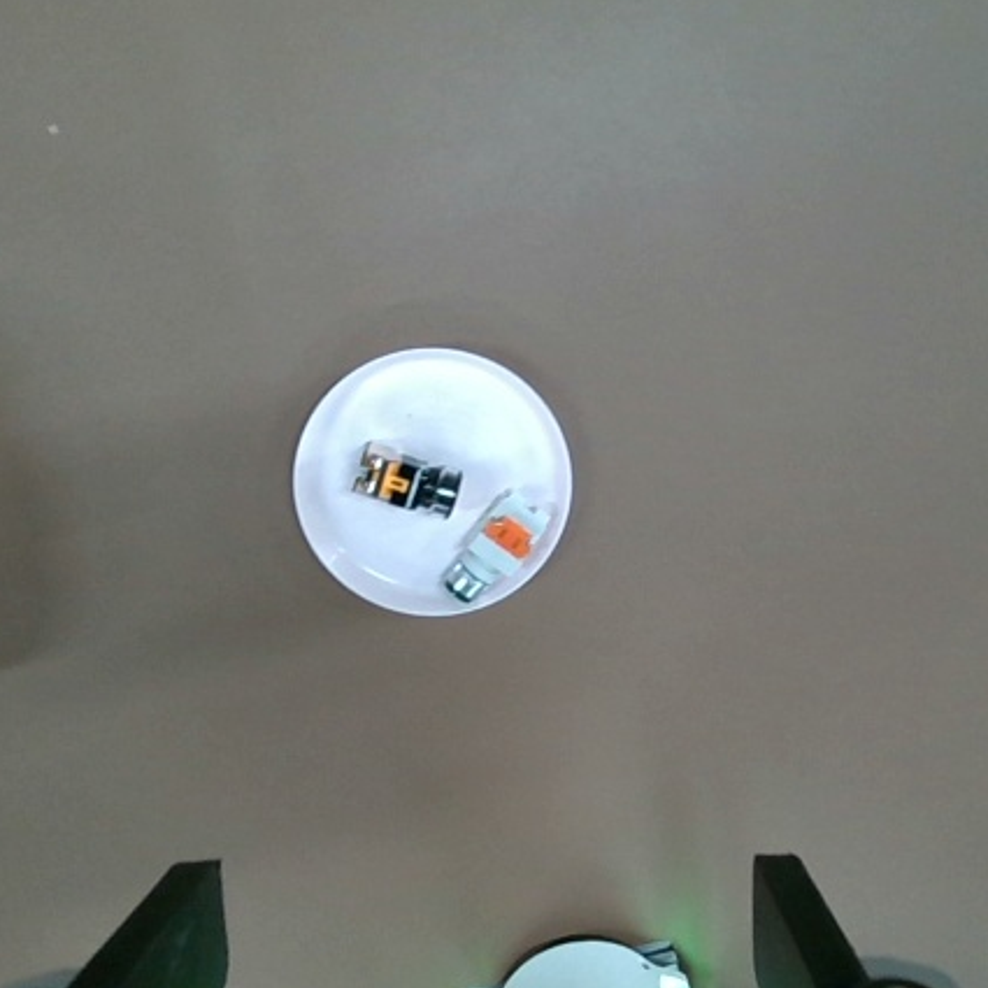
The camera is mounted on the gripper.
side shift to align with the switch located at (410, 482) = 73mm to the left.
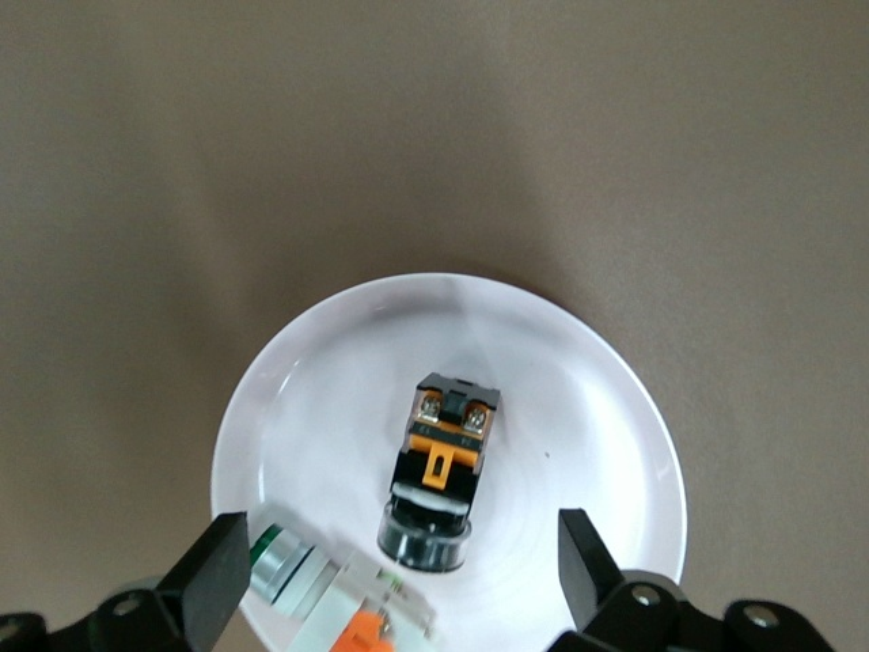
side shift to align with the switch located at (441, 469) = 12mm to the right.
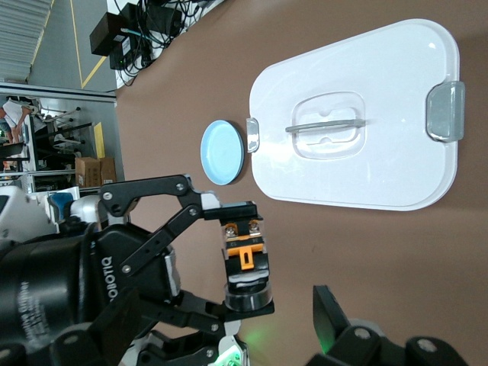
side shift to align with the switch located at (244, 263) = 10mm to the right.
